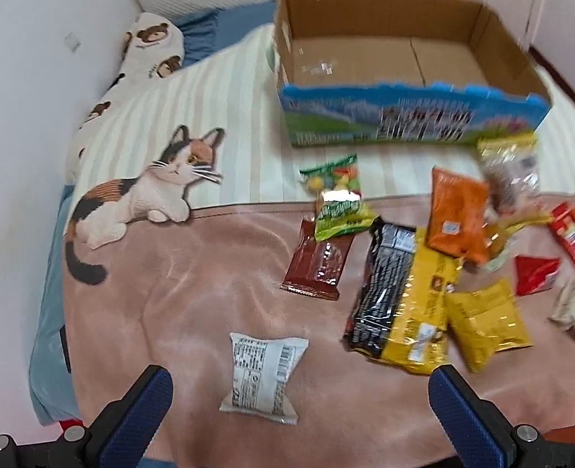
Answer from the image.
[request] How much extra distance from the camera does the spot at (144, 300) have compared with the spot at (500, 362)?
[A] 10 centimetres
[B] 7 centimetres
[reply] A
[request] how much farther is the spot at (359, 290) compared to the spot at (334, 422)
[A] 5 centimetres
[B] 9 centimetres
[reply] A
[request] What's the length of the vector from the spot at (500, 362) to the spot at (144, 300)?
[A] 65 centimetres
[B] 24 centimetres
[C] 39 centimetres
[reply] C
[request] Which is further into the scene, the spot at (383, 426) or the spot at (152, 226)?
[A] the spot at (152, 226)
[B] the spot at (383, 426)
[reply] A
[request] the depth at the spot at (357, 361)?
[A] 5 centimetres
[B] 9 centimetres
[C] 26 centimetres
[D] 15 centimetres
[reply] C
